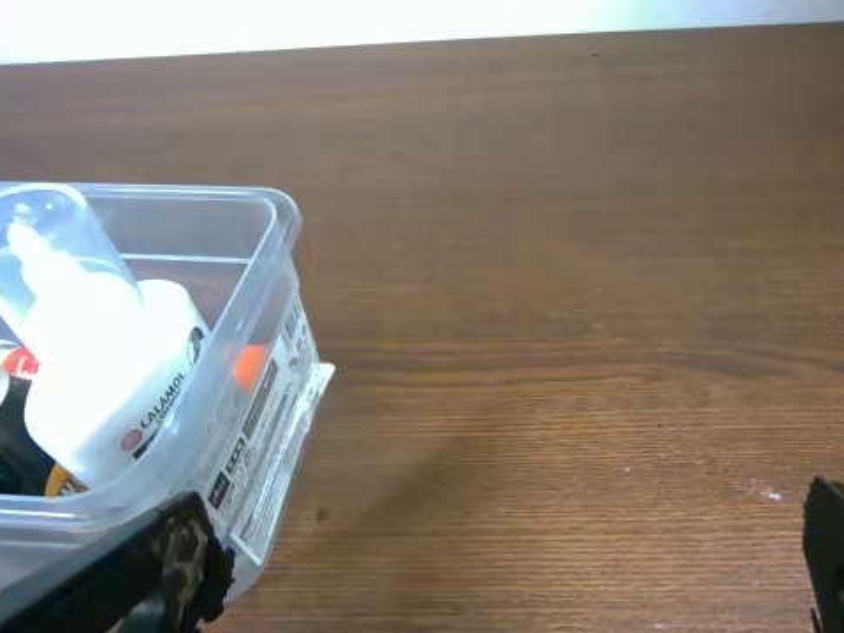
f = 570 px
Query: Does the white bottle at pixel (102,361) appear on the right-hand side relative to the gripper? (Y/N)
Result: N
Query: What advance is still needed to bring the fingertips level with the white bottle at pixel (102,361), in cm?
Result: roughly 6.6 centimeters
